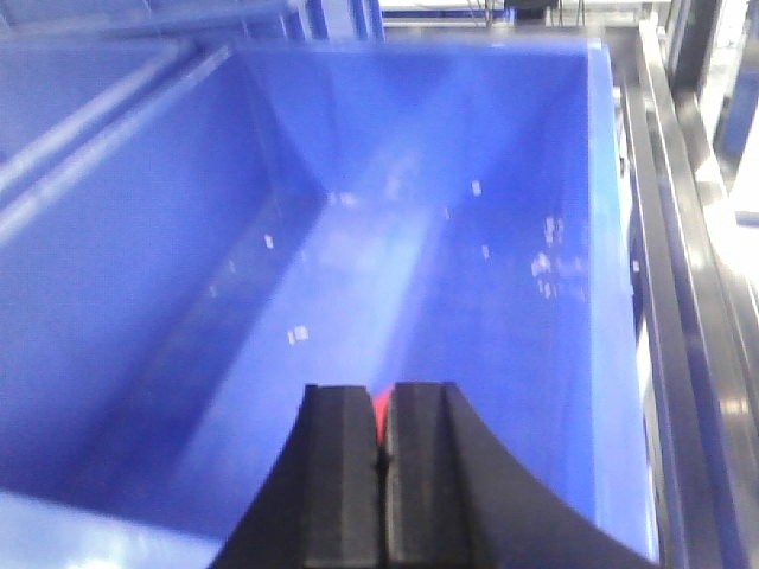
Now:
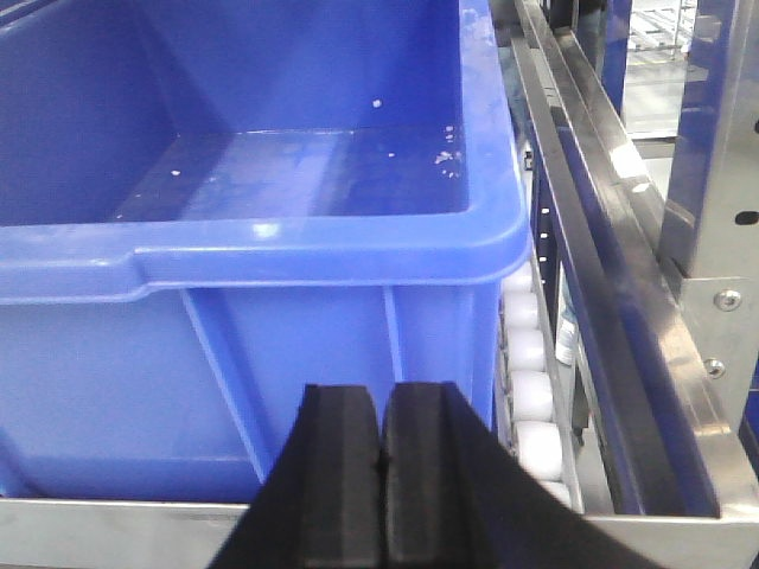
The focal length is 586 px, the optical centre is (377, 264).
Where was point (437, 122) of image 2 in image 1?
[536, 210]
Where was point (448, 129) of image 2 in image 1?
[549, 223]
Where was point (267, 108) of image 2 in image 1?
[364, 177]
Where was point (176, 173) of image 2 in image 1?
[269, 241]
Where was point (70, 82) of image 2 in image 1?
[180, 167]
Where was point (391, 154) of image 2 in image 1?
[486, 251]
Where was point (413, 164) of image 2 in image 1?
[508, 269]
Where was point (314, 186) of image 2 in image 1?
[404, 282]
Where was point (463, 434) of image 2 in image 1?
on the gripper
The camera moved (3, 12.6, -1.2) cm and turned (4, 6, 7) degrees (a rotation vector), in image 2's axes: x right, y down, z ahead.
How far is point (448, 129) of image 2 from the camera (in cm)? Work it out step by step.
Same point in image 1: (549, 223)
Lens distortion: small
With the camera's turn undone = (549, 223) rotated by (-4, -6, -7) degrees = (480, 248)
Disparity in y = 248 - 129 = 119 px
Pixels from centre = 248 - 264 = -16 px
Depth = (focal length × move down - pixels from centre × move ahead) / disparity = (586 × 12.6 - (-16) × (-1.2)) / 119 = (7383.6 - 19.2) / 119 = 7364.4 / 119 = 61.9 cm
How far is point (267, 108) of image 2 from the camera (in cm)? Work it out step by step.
Same point in image 1: (364, 177)
Lens distortion: small
With the camera's turn undone = (364, 177) rotated by (-4, -6, -7) degrees = (295, 224)
Disparity in y = 224 - 108 = 116 px
Pixels from centre = 224 - 264 = -40 px
Depth = (focal length × move down - pixels from centre × move ahead) / disparity = (586 × 12.6 - (-40) × (-1.2)) / 116 = (7383.6 - 48) / 116 = 7335.6 / 116 = 63.2 cm
